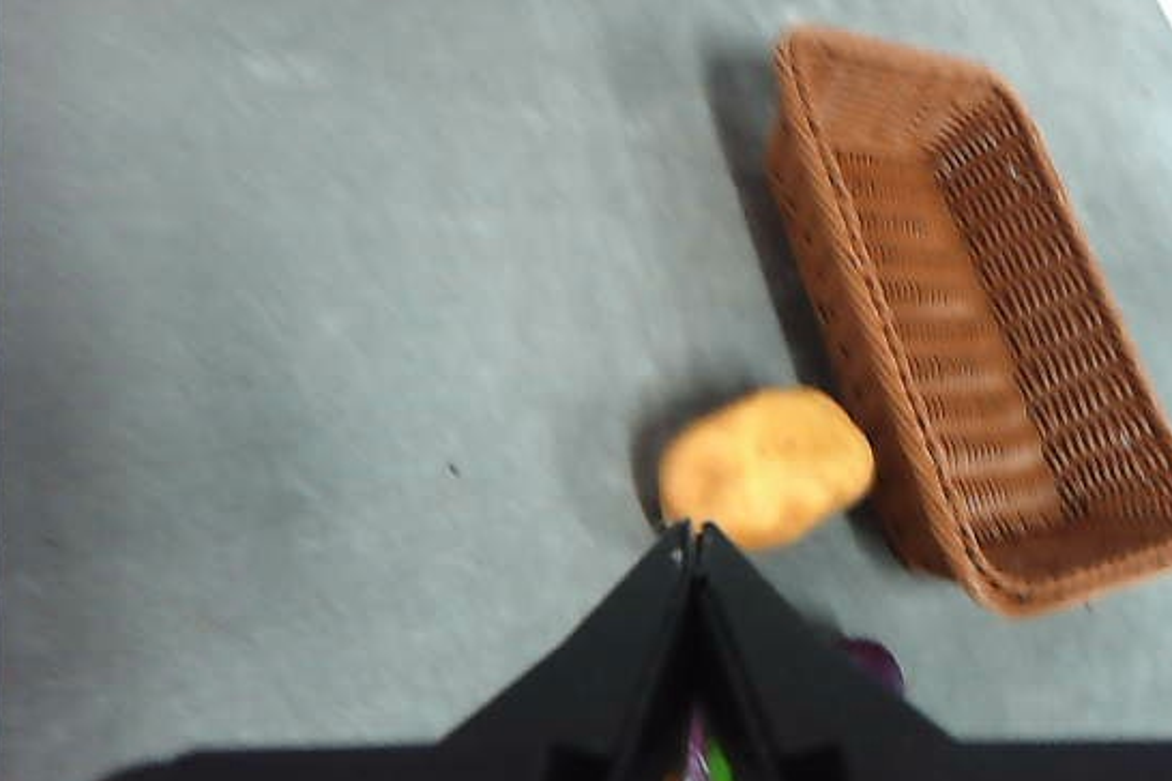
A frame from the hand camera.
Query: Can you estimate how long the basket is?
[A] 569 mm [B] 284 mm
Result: [B]
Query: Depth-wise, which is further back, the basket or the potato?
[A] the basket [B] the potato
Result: [A]
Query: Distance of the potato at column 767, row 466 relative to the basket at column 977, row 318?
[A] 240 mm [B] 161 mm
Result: [A]
